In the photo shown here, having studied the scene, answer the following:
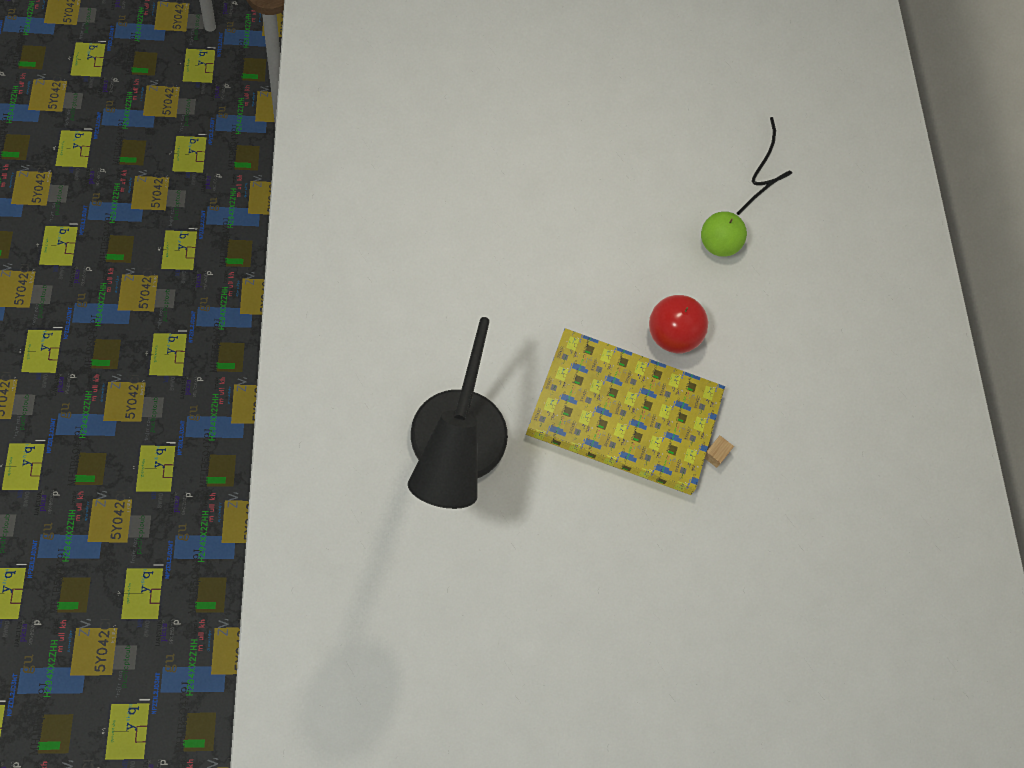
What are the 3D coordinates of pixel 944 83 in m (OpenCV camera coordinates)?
(0.770, -0.535, 2.011)

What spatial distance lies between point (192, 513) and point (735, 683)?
124.7cm

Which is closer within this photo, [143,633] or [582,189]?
[582,189]

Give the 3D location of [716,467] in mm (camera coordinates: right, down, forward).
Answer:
(283, 115, 1562)

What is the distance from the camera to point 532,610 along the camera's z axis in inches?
57.07

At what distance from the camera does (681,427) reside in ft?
5.102

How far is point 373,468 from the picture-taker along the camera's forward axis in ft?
4.932

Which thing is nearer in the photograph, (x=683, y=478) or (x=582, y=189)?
(x=683, y=478)

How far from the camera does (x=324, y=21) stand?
1.803 metres

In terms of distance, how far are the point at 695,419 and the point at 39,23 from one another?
79.73 inches

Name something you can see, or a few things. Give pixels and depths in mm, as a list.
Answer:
- block (718, 451): 1551 mm

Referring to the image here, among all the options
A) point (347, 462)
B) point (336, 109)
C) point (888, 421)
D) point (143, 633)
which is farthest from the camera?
point (143, 633)

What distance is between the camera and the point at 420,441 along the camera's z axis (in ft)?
4.946

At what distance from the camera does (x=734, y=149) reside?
179.5 cm

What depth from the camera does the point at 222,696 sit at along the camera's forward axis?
83.85 inches

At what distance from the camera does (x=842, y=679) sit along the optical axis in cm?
146.1

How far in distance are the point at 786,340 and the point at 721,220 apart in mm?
201

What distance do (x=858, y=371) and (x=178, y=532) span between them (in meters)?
1.351
